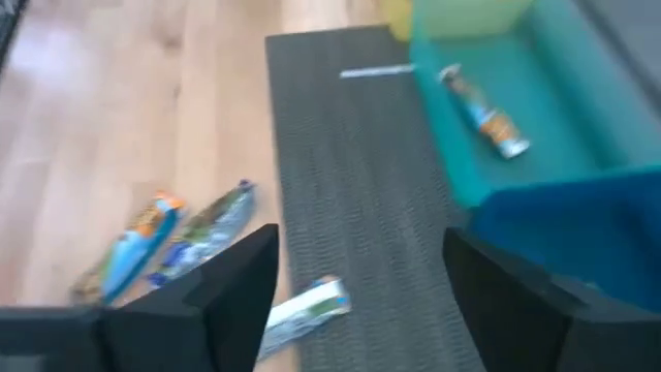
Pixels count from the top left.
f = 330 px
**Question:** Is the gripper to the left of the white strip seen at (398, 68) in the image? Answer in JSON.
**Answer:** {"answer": true}

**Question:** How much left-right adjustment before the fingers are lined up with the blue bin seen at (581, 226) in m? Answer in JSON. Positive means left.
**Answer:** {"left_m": -0.251}

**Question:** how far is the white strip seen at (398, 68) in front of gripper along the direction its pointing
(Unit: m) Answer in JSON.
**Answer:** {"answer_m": 0.371}

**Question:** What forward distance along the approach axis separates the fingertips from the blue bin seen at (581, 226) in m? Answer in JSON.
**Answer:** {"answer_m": 0.211}

